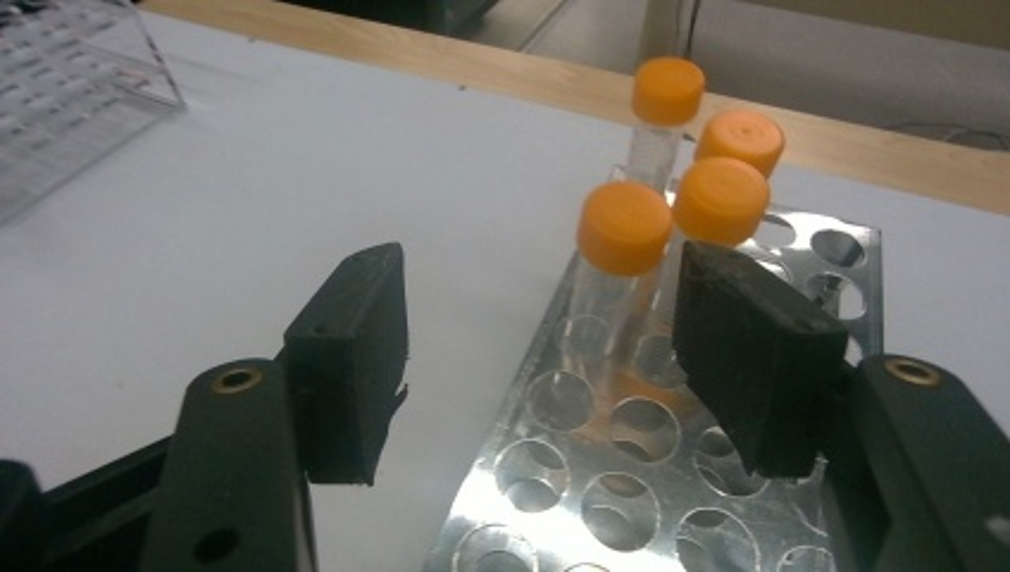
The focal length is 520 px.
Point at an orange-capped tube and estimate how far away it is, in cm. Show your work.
Position in the image: (742, 137)
Opposite edges: (704, 128), (782, 150)
Size in pixels = √((782 - 704)² + (150 - 128)²) = 81 px
Real size ≈ 2.1 cm
Distance = focal length × real size / size in pixels = 520 × 2.1 / 81 = 13.5 cm
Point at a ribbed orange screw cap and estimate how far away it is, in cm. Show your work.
Position in the image: (725, 194)
Opposite edges: (680, 190), (763, 211)
Size in pixels = √((763 - 680)² + (211 - 190)²) = 86 px
Real size ≈ 1.9 cm
Distance = focal length × real size / size in pixels = 520 × 1.9 / 86 = 11.5 cm
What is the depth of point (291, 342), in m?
0.073
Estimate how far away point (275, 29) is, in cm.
49.0
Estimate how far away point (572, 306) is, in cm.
16.3
